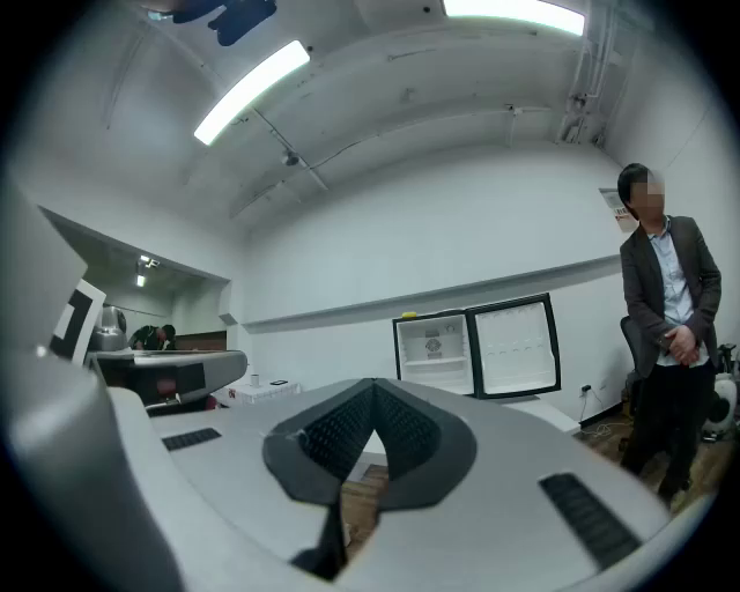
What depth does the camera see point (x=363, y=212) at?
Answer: around 1.73m
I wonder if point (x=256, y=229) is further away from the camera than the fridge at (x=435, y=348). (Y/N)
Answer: Y
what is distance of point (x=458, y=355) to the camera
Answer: around 0.98m
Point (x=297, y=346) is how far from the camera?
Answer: around 1.82m
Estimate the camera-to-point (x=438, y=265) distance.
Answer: around 1.34m
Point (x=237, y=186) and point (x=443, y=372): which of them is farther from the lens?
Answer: point (x=237, y=186)
